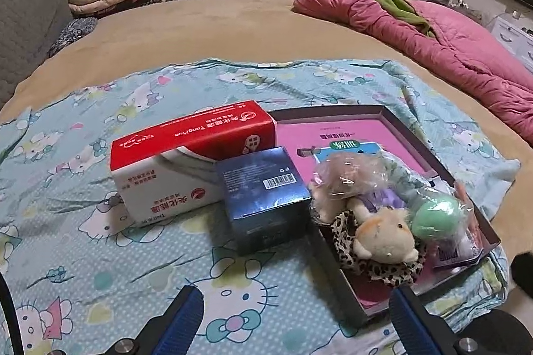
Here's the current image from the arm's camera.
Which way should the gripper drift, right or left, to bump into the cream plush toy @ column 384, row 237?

right

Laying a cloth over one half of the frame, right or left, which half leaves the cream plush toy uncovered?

left

